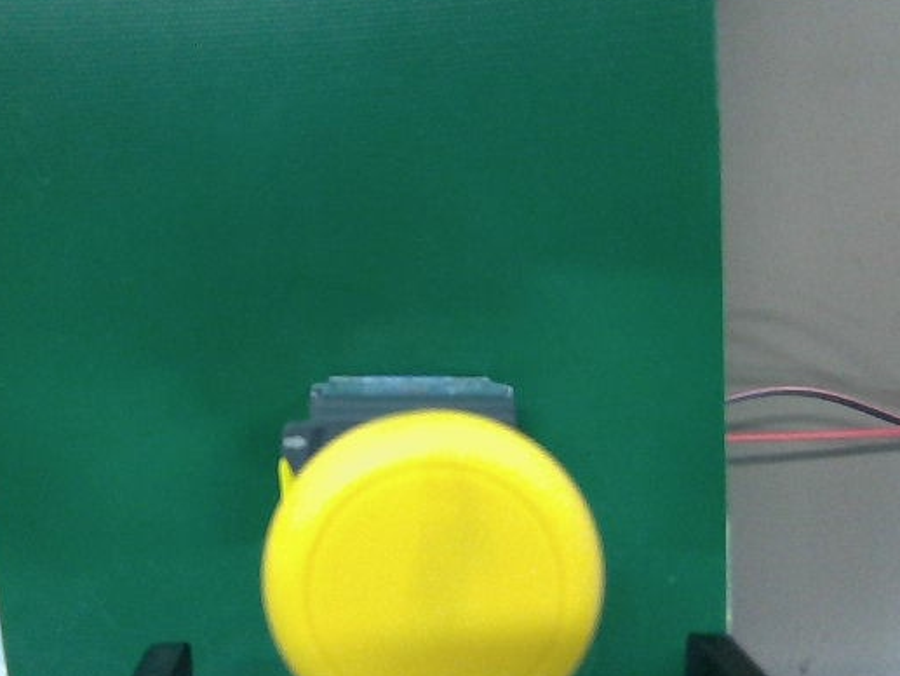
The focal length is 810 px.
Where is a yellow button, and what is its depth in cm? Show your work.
Pixel: (432, 575)
Opposite edges: (261, 562), (604, 562)
Apparent size = 604 - 261 = 343 px
Physical size ≈ 6.0 cm
Distance = focal length · physical size / apparent size = 810 · 6.0 / 343 = 14.2 cm
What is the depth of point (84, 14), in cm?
15.0
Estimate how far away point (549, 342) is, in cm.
16.1
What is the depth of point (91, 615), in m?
0.17
